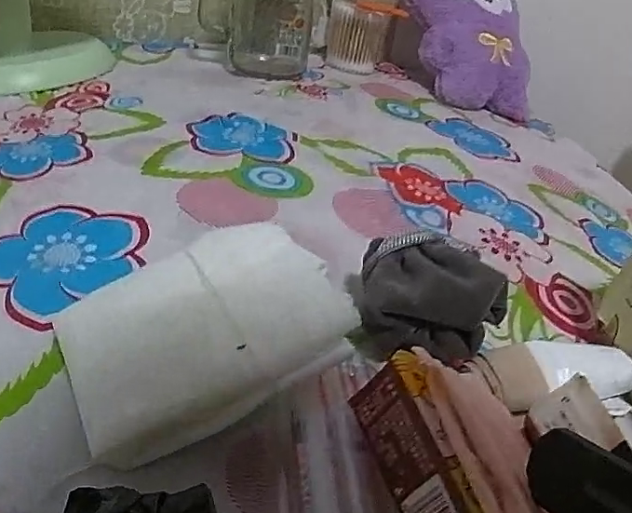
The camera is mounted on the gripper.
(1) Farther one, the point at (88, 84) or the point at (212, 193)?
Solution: point at (88, 84)
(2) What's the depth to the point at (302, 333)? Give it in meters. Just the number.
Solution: 0.170
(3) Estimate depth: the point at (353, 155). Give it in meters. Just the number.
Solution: 0.393
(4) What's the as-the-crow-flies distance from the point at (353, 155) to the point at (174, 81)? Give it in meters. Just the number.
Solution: 0.186
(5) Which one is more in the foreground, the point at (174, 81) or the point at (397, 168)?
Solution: point at (397, 168)
